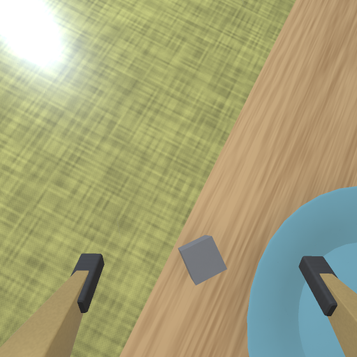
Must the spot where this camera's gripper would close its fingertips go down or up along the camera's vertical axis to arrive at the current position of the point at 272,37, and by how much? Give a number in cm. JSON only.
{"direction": "up", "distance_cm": 20.8}

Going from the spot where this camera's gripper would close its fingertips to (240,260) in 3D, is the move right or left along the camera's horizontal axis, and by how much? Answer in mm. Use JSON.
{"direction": "right", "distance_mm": 50}

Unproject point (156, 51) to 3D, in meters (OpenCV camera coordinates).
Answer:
(-0.025, -0.145, 0.260)

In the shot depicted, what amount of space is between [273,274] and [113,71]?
10.22 inches

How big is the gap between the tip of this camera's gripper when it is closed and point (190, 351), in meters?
0.153

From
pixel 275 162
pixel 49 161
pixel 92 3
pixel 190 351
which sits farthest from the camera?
pixel 92 3

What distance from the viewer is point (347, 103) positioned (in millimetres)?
267

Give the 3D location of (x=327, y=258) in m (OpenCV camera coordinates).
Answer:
(0.146, 0.079, 0.222)

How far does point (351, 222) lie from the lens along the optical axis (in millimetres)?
226

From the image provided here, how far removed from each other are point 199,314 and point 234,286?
0.041 meters

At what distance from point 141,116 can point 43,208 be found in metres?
0.131

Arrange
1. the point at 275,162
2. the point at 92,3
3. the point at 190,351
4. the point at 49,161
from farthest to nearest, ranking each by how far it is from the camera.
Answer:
the point at 92,3, the point at 275,162, the point at 49,161, the point at 190,351

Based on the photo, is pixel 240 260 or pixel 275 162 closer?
pixel 240 260

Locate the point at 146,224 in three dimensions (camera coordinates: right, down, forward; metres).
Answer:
(-0.031, 0.044, 0.218)

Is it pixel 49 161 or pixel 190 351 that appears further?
pixel 49 161

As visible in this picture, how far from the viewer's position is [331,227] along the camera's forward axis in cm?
22.3

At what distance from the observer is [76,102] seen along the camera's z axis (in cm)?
23.8

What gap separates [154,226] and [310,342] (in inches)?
6.93

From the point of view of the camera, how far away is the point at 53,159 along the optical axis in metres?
0.224

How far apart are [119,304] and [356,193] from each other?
249mm

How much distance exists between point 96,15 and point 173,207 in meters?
0.237

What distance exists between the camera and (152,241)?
216mm

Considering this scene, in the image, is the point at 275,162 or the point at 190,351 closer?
the point at 190,351

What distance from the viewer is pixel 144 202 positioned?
0.731 ft

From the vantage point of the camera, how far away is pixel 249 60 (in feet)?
0.880

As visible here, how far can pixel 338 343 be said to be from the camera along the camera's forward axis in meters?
0.207

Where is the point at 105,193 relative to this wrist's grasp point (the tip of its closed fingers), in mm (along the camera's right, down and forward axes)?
(-81, -22, 122)
